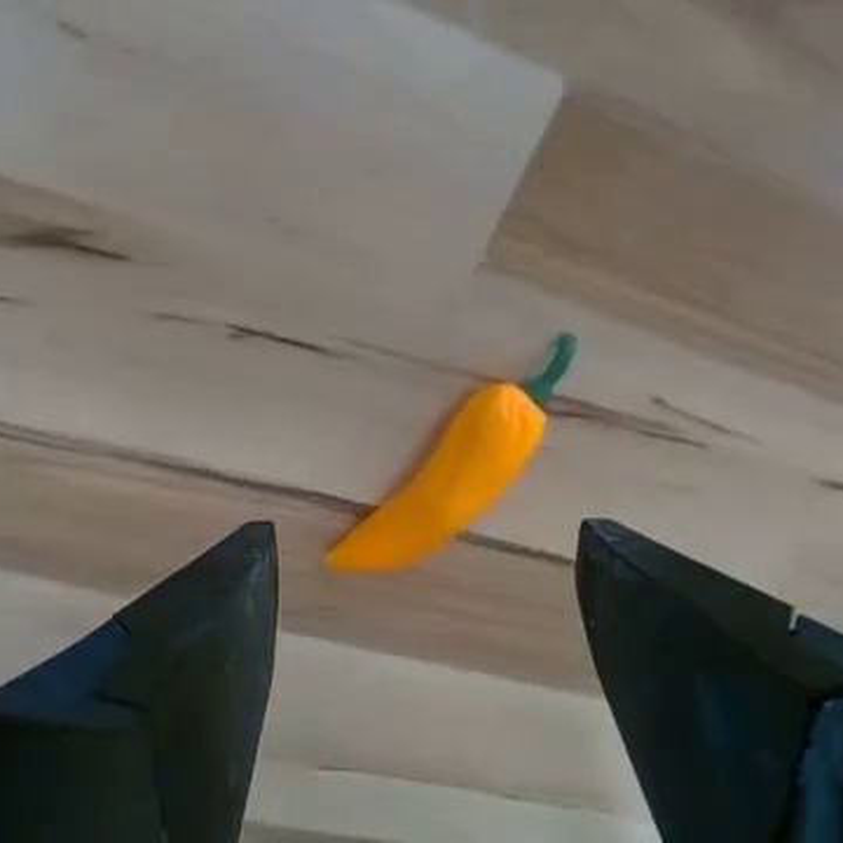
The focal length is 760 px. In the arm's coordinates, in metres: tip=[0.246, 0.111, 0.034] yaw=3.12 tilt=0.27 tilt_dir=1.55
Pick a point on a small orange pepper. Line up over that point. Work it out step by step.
Small orange pepper: at (453, 478)
Going straight down, the gripper lands at: (426, 395)
Error right in the picture ≈ 0.005 m
Error up in the picture ≈ -0.013 m
Picture right, in the arm's axes = (cos(yaw), sin(yaw)) = (cos(3.12), sin(3.12)) = (-1.000, 0.022)
Picture up, in the arm's axes = (-sin(yaw), cos(yaw)) = (-0.022, -1.000)
Move = error right · picture right + error up · picture up = 0.005 · (-1.000, 0.022) + (-0.013) · (-0.022, -1.000) = (-0.005, 0.013) m
New position = tip + move = (0.246, 0.111) + (-0.005, 0.013) = (0.241, 0.124) m
Distance to move = √((-0.005)² + 0.013²) = 0.014 m
Lined up to begin with (within 0.02 m)? 0.014 < 0.02, so yes
